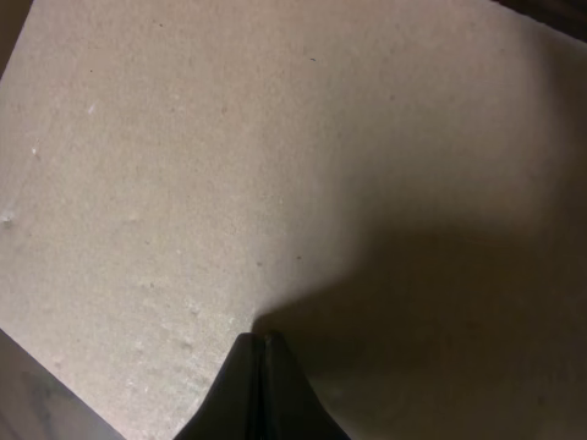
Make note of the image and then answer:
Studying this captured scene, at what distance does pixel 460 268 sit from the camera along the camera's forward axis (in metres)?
0.082

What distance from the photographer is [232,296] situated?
92mm

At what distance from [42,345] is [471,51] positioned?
4.98 inches

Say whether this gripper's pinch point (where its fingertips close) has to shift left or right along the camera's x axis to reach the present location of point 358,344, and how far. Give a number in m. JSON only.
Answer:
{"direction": "right", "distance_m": 0.022}

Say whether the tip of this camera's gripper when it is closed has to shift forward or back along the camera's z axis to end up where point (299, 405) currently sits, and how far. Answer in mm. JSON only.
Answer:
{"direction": "back", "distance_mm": 34}

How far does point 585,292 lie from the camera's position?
79 millimetres

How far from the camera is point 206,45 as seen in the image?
0.091m

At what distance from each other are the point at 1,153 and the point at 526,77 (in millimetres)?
129

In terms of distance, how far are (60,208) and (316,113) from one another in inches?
2.80

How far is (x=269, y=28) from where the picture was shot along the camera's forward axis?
0.088 m

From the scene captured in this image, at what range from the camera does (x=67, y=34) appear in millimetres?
99

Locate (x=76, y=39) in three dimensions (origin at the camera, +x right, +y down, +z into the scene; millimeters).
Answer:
(-57, -47, 99)

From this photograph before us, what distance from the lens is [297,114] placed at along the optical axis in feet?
0.285

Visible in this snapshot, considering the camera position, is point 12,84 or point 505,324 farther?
point 12,84

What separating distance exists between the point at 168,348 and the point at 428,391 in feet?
0.198

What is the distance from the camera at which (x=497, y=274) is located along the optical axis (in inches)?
3.17

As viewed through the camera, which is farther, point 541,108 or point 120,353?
point 120,353

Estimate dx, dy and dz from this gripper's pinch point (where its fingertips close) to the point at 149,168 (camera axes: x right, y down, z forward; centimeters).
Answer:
(-2.7, -4.7, 0.0)

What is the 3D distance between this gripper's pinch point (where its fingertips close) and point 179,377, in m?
0.021

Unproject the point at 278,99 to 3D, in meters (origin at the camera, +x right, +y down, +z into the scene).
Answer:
(-0.004, -0.027, 0.088)

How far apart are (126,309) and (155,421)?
30 millimetres

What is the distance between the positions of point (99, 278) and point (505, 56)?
10.4cm

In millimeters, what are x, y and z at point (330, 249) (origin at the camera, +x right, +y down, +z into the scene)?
(8, 6, 86)

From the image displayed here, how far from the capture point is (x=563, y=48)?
7.8cm

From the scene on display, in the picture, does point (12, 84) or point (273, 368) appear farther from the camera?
point (12, 84)
